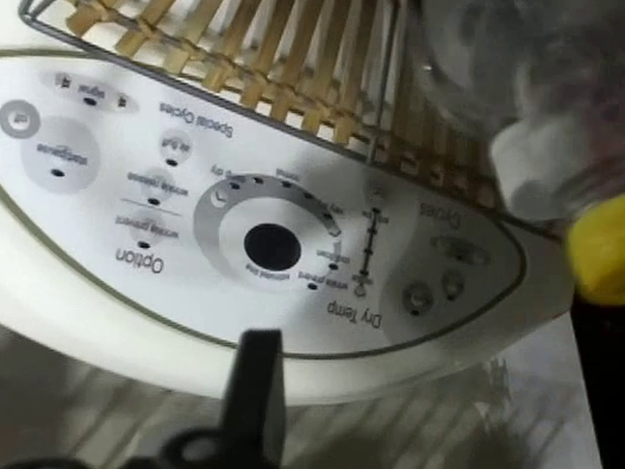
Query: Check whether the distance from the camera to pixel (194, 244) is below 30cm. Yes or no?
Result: No.
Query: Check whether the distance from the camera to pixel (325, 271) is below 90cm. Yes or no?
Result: Yes.
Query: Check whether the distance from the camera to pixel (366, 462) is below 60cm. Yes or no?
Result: No.
